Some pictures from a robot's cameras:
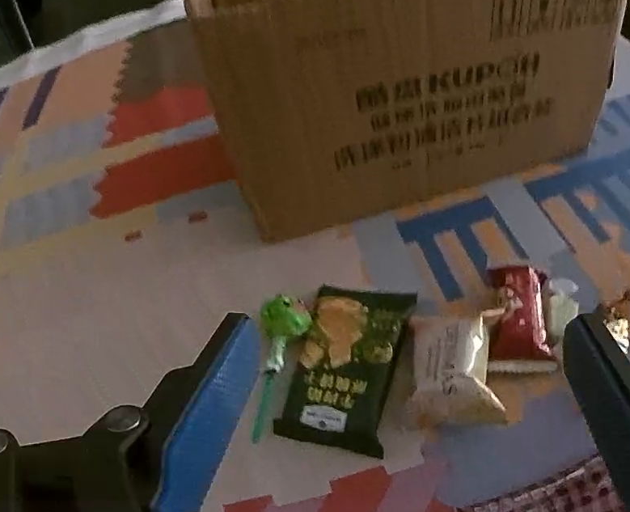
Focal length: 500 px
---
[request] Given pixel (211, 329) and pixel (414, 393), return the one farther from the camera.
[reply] pixel (211, 329)
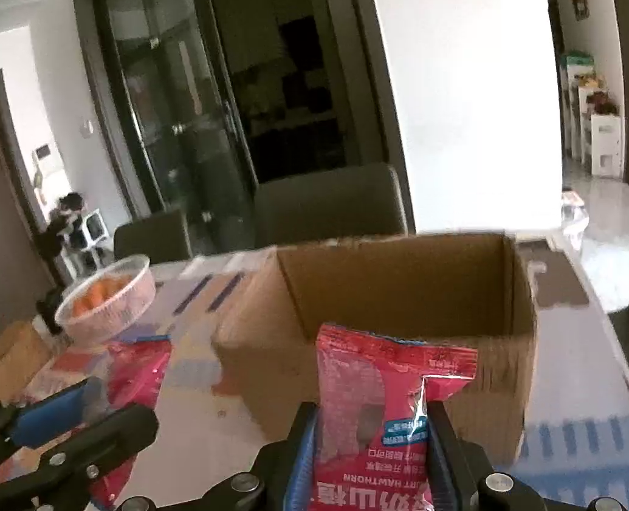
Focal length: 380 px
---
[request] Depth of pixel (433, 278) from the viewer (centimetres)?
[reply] 33.8
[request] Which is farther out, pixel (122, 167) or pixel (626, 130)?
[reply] pixel (626, 130)
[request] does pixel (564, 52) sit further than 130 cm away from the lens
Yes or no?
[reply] Yes
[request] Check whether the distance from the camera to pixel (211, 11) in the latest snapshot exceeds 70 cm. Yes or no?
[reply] Yes
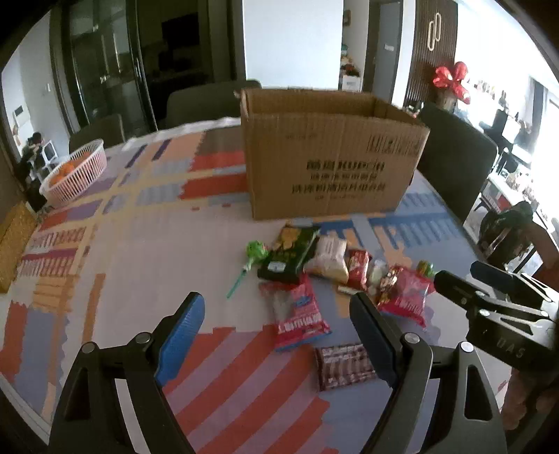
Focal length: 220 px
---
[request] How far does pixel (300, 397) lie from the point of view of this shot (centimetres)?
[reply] 15.5
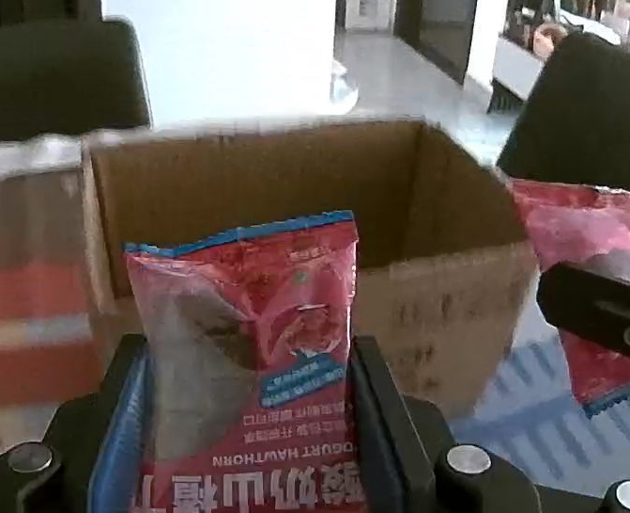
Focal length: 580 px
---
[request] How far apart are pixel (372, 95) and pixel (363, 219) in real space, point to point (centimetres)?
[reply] 239.7
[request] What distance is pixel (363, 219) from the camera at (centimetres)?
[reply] 41.8
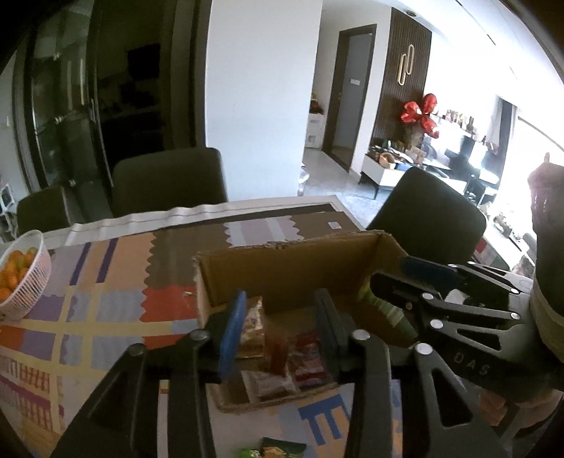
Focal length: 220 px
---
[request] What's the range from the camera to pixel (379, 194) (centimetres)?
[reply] 226.8
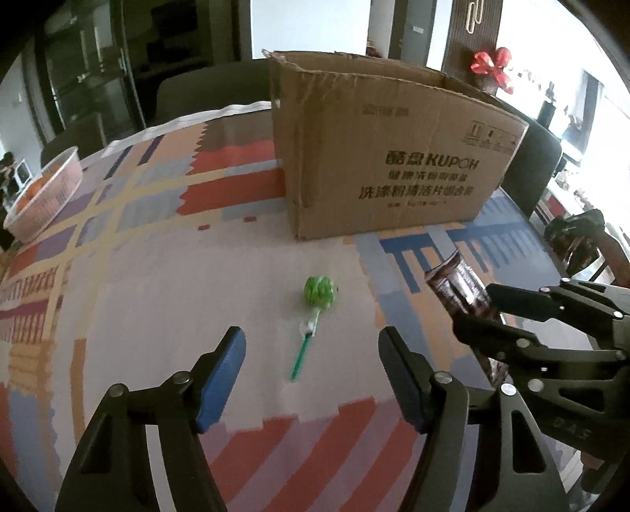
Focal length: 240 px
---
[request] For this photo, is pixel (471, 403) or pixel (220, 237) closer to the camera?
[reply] pixel (471, 403)
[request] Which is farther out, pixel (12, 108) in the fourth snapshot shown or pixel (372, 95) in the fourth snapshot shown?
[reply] pixel (372, 95) in the fourth snapshot shown
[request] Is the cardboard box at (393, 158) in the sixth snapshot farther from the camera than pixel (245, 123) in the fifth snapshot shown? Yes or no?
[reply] No
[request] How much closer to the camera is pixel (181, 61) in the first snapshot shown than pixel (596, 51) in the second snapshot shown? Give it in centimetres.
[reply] 200.3
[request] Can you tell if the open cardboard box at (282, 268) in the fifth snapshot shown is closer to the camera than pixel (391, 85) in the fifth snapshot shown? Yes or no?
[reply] Yes
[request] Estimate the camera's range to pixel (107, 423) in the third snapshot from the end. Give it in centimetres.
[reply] 8.5
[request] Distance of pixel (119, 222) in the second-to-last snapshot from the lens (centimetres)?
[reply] 44.8
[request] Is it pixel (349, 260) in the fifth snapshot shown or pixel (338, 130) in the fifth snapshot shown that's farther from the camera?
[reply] pixel (338, 130) in the fifth snapshot shown
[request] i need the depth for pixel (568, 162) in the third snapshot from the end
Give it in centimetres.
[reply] 79.1
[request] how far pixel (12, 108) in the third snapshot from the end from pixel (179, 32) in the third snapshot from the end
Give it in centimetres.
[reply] 71.6
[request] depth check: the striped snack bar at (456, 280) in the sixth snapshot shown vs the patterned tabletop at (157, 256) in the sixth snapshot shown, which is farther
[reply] patterned tabletop
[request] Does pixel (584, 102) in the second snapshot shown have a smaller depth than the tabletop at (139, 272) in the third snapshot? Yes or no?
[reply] No
